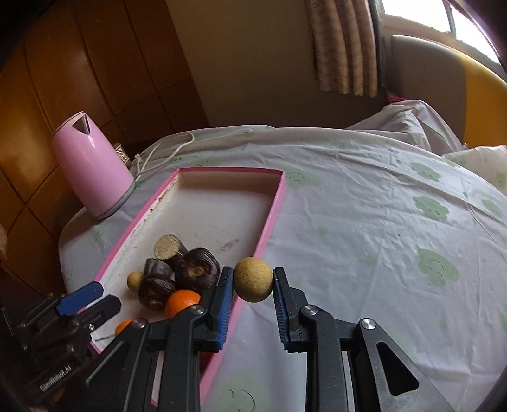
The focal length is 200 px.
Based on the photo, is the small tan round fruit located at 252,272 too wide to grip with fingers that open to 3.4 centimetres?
no
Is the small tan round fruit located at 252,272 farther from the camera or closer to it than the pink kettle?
closer
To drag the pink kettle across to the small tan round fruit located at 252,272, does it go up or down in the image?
down
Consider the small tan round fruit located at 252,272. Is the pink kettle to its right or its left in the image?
left
